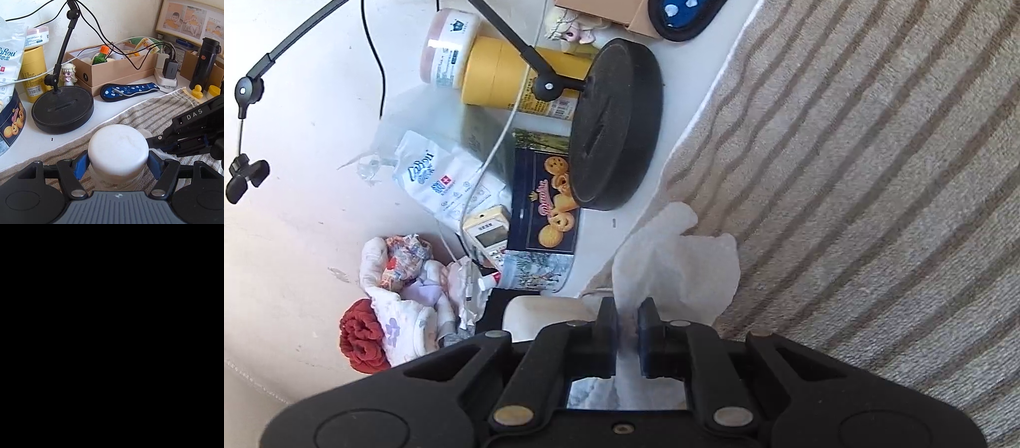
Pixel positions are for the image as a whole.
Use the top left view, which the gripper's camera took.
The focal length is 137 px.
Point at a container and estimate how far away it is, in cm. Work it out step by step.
Position in the image: (118, 154)
Edges: (88, 157), (147, 157)
Span in pixels = 147 - 88 = 59 px
Physical span ≈ 5.3 cm
Distance from the camera = focal length * physical span / span in pixels = 137 * 5.3 / 59 = 12.3 cm
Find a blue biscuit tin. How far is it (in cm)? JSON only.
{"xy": [5, 130], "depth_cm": 21.4}
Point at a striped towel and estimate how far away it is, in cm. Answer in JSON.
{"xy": [156, 112], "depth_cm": 34.2}
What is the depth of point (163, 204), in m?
0.052
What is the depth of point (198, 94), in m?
0.406
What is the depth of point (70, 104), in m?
0.303
